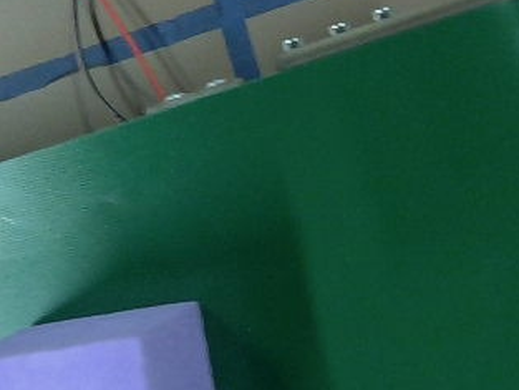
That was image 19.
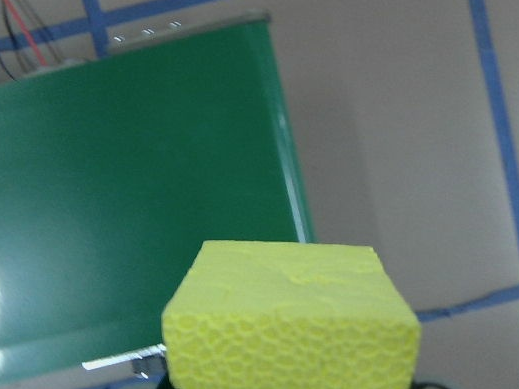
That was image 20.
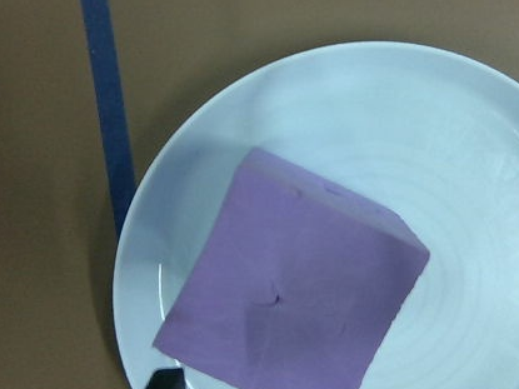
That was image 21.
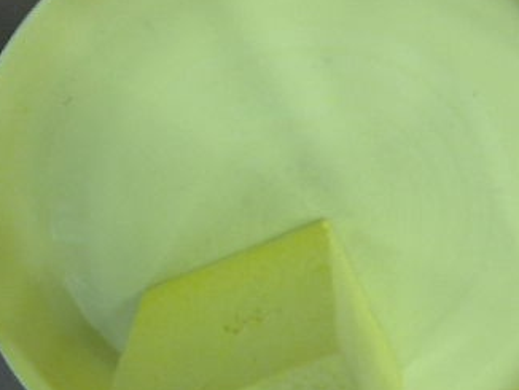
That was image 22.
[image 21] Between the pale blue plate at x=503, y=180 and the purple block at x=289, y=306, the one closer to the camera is the purple block.
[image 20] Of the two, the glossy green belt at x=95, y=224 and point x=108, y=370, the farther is point x=108, y=370.
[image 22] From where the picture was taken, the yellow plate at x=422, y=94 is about 21 cm away.
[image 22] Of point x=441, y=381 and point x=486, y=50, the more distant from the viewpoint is point x=441, y=381.
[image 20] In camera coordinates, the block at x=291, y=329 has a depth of 11 cm.
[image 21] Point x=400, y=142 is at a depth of 24 cm.
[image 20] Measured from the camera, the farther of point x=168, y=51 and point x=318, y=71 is point x=318, y=71.
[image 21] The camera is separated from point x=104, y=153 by 26 cm.
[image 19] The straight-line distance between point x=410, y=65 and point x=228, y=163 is 6 cm.
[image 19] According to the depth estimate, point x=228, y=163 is 24 cm from the camera.
